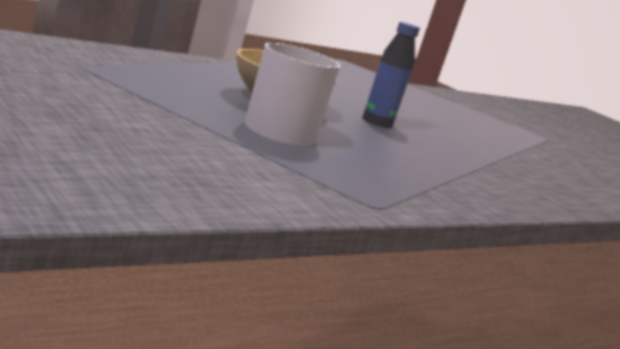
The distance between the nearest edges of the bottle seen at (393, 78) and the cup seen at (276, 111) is 16.2 centimeters.
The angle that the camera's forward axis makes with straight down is 72°.
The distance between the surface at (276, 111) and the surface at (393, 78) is 25.4 centimeters.
